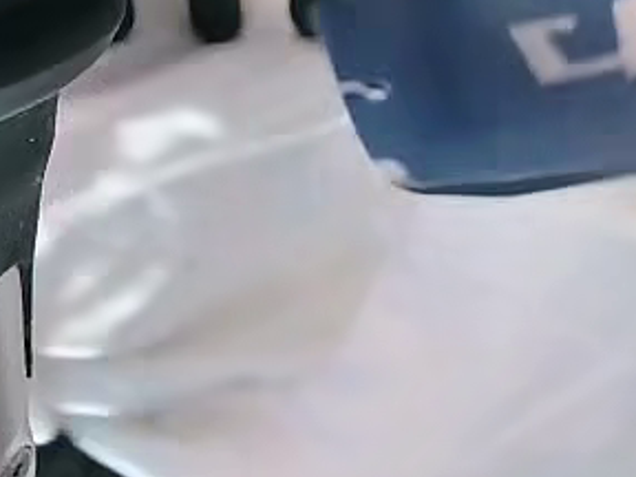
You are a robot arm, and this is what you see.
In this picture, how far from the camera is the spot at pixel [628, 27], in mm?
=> 130 mm
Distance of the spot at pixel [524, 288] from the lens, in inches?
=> 7.8 in
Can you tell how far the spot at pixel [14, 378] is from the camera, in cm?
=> 8.4 cm
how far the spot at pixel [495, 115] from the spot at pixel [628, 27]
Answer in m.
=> 0.027 m
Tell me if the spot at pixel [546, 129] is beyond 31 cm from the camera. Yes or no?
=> no
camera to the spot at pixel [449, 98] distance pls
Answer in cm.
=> 13.2 cm
